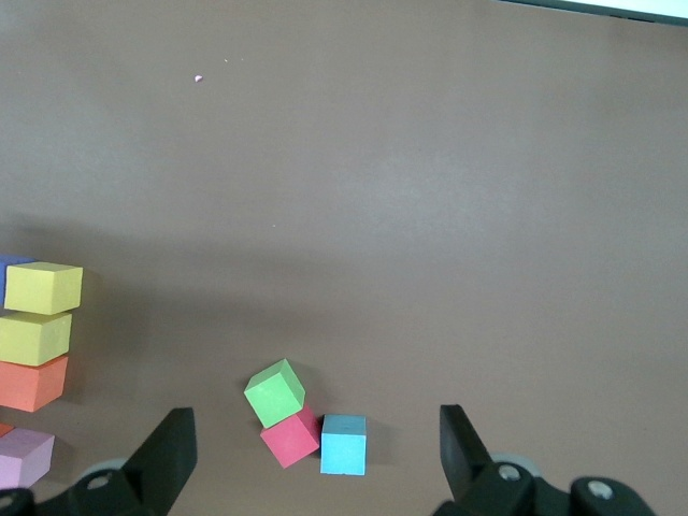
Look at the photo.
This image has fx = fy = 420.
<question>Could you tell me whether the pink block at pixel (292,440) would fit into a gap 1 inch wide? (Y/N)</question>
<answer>N</answer>
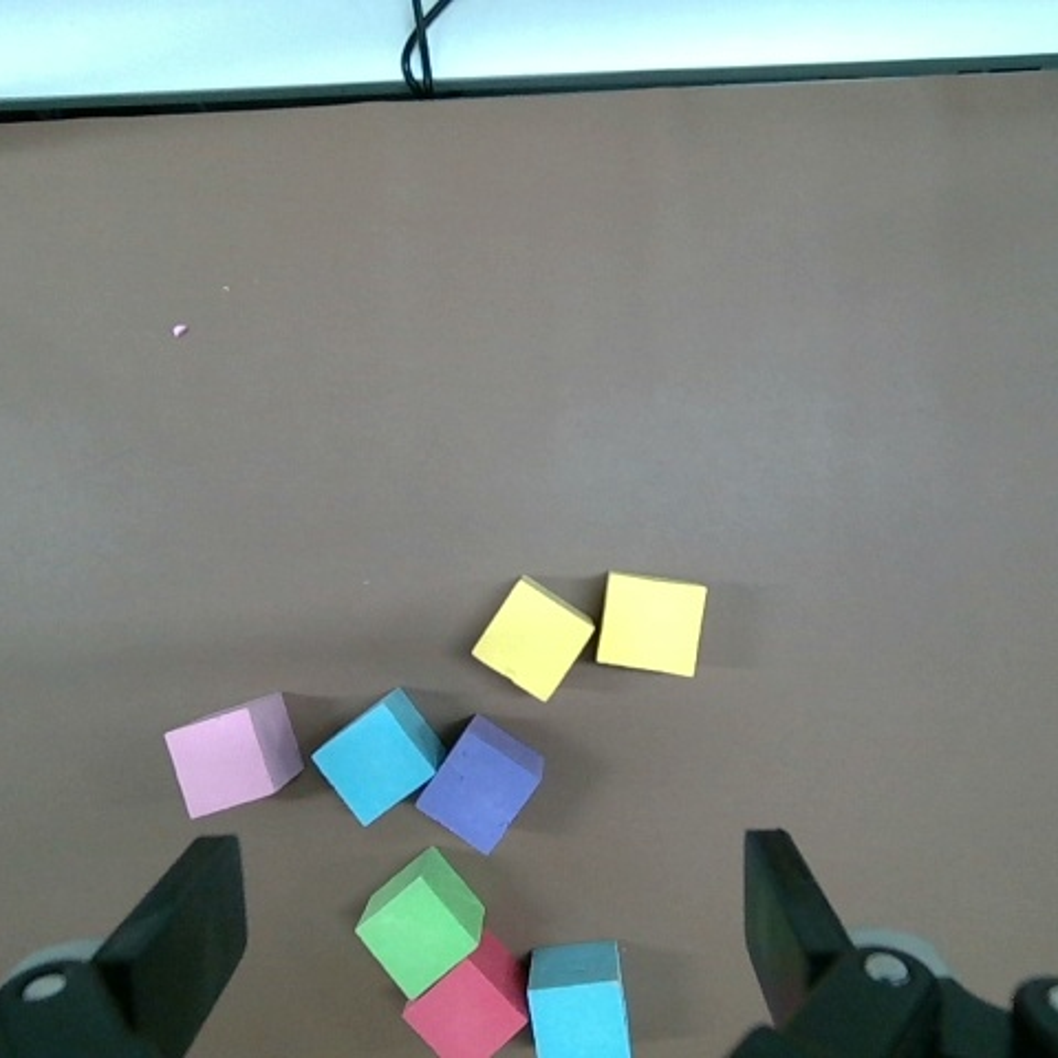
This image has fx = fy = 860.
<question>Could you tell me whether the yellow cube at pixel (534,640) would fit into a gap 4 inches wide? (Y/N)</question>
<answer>Y</answer>
